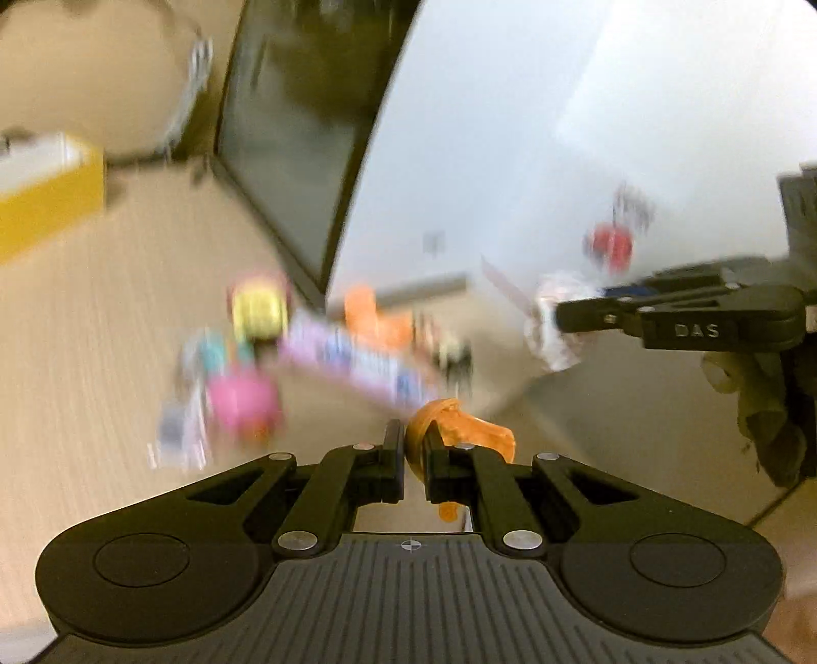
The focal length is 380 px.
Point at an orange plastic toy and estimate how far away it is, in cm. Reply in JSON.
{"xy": [376, 330], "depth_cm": 28.9}
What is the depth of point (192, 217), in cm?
34.6
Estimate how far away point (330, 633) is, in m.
0.041
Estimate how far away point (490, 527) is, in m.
0.064
